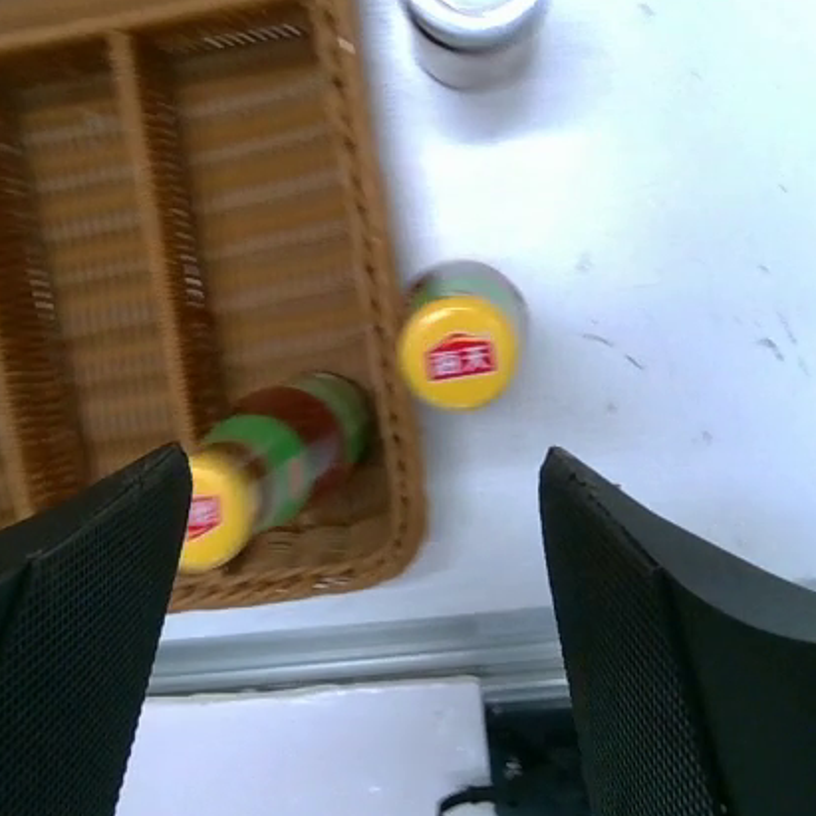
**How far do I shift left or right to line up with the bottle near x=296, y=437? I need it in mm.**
30 mm to the left

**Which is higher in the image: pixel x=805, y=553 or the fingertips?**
the fingertips

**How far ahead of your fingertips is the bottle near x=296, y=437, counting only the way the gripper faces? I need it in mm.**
about 78 mm

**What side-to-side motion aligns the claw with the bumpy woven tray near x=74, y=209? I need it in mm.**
164 mm to the left

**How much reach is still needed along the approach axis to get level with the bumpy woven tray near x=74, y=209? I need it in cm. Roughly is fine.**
about 24 cm

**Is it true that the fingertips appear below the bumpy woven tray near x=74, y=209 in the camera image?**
yes

